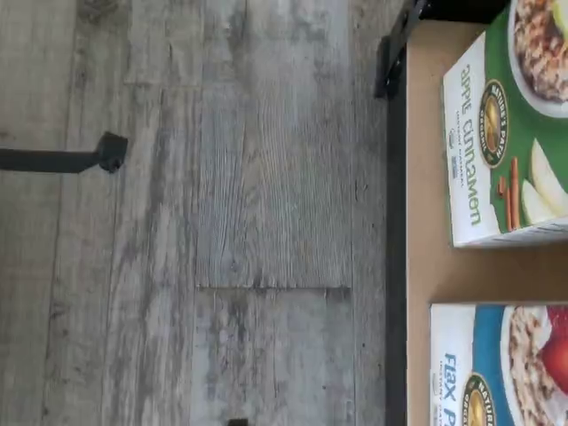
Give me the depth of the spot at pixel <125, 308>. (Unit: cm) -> 44.2 cm
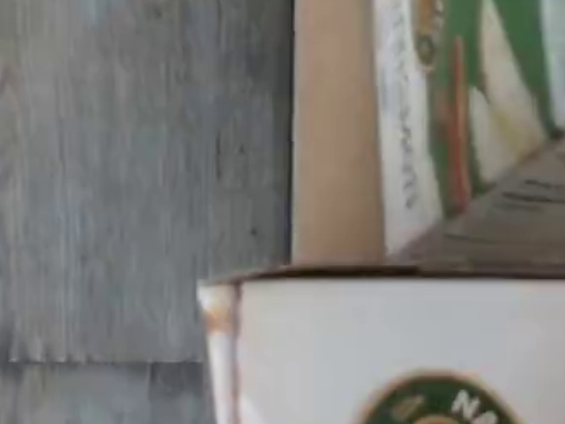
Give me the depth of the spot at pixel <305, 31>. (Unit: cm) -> 35.6 cm
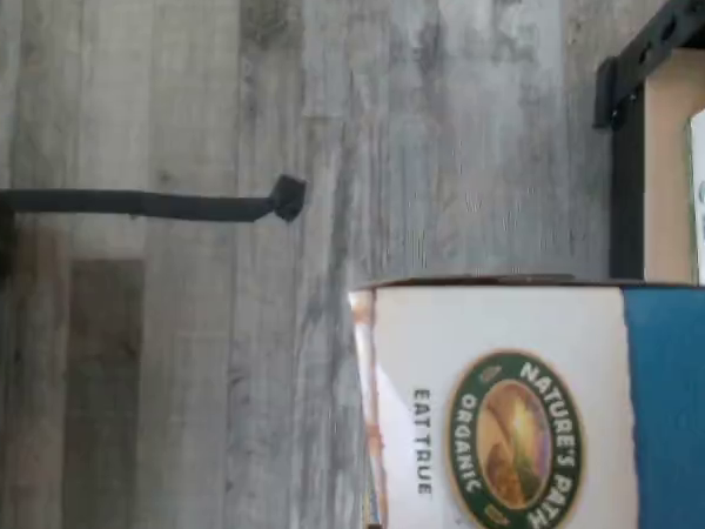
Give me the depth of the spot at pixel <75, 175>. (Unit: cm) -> 54.7 cm
